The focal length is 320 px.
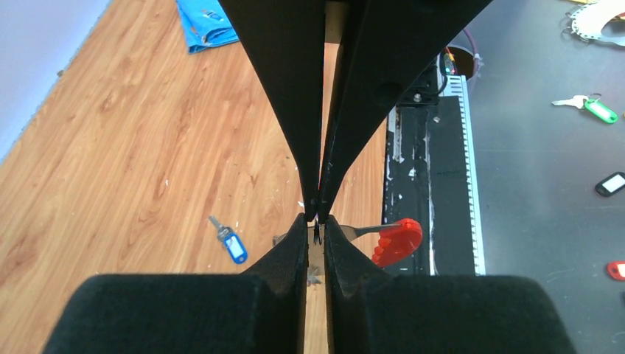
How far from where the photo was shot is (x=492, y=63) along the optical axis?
561 mm

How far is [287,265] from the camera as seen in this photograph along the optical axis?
0.086 meters

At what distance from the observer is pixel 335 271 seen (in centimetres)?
8.1

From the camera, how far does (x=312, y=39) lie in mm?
68

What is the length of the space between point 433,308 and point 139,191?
0.582 m

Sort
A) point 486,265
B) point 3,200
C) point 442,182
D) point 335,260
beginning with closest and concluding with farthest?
point 335,260 → point 486,265 → point 442,182 → point 3,200

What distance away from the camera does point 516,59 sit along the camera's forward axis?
0.558 m

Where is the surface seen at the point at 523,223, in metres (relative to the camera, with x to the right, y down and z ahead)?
(0.277, 0.058, 0.424)

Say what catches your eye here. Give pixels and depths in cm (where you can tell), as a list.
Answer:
- table (133, 147): 57.1 cm
- keyring (399, 240)

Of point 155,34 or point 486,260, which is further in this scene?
point 155,34

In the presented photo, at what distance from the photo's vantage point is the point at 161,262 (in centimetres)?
46.3

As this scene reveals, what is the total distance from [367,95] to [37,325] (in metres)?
0.586

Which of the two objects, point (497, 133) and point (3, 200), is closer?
point (497, 133)

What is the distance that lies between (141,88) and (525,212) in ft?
2.349

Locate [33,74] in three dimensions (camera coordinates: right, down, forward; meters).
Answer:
(-0.599, -0.222, 0.662)

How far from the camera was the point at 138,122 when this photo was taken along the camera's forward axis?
59.8 cm

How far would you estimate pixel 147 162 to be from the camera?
551 millimetres

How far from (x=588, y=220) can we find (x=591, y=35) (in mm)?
362
